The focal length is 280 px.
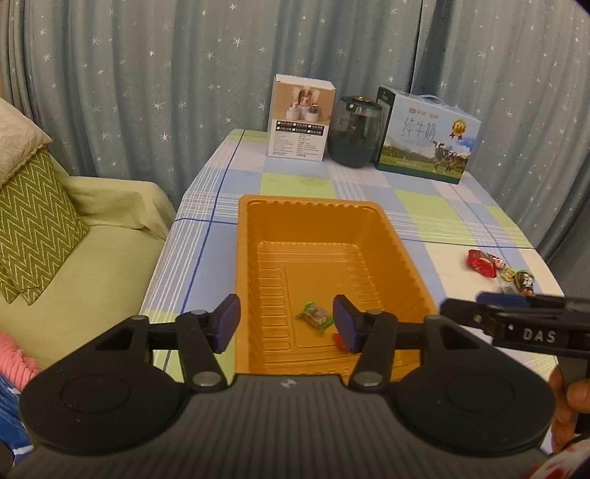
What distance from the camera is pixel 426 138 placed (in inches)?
23.93

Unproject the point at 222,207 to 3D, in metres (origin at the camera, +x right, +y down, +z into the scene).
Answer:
(-0.112, -0.045, 0.463)

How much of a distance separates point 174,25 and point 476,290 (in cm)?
98.8

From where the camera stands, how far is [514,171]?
2.985 ft

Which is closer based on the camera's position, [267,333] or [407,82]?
[267,333]

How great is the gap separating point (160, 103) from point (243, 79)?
27.9cm

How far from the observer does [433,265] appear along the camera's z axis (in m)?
0.418

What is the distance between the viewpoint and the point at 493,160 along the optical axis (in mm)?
828

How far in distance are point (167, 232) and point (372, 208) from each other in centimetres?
70.4

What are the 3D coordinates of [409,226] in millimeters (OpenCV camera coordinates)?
(233, -14, 491)

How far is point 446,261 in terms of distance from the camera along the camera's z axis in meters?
0.428

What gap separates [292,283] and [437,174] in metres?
0.558

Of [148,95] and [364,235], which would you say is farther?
[148,95]

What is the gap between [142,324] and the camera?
0.084 meters

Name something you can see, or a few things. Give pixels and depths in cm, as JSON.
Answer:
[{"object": "green candy", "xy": [313, 316], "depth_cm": 30.4}, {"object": "tray", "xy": [317, 228], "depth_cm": 41.3}, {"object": "desk", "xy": [443, 265], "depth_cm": 41.9}]

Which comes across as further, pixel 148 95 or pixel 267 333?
pixel 148 95

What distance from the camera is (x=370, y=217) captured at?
0.409 metres

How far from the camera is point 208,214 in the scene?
44.4 cm
